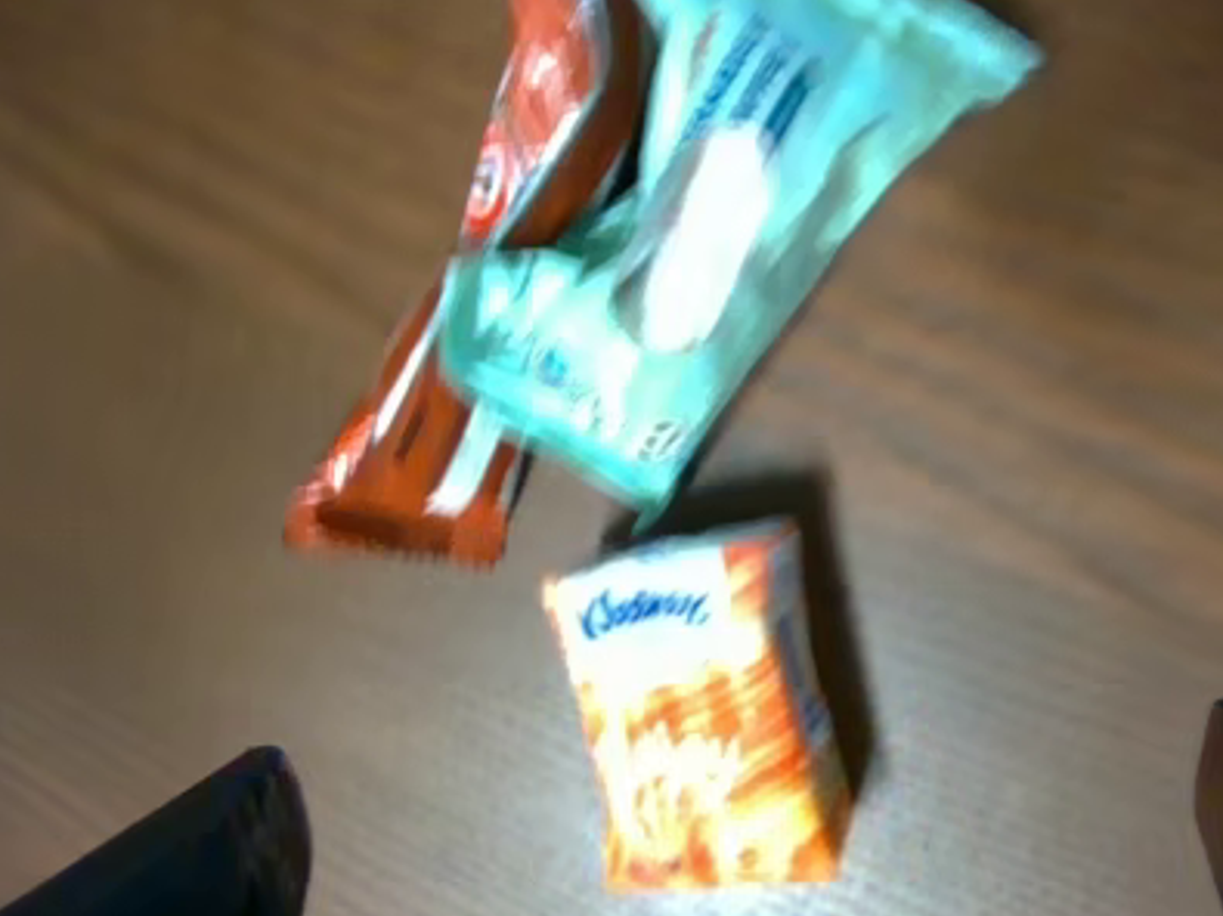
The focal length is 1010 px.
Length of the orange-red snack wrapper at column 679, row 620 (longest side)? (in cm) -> 7.2 centimeters
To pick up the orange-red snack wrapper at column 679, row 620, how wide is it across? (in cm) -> 4.9 centimeters
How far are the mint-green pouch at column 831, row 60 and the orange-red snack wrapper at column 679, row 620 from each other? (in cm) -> 11.0 centimeters
